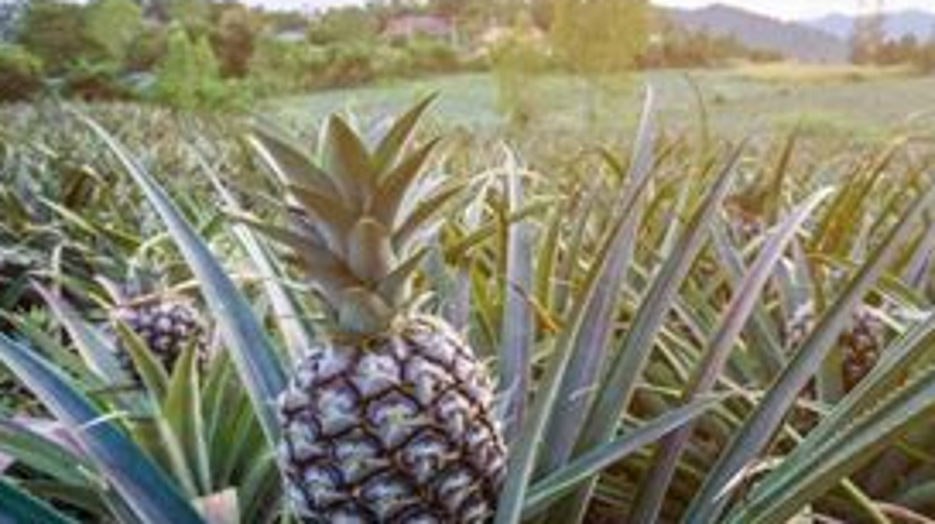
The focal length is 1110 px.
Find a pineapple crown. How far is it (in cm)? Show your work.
Location: (357, 217)
Edges: (347, 118), (364, 337)
Apparent size = √((364 − 347)² + (337 − 118)²) = 220 px
True size ≈ 13.1 cm
Depth = focal length × true size / apparent size = 1110 × 13.1 / 220 = 66.1 cm
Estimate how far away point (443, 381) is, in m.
0.656
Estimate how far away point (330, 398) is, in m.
0.645
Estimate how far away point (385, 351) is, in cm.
65.5
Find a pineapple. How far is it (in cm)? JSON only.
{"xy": [381, 371], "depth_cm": 64.7}
